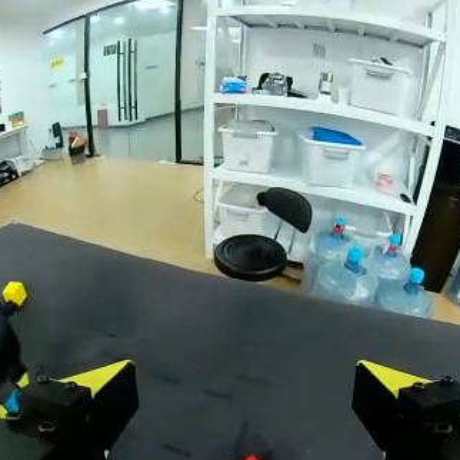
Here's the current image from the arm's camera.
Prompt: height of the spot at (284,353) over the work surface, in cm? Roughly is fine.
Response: Its height is 0 cm.

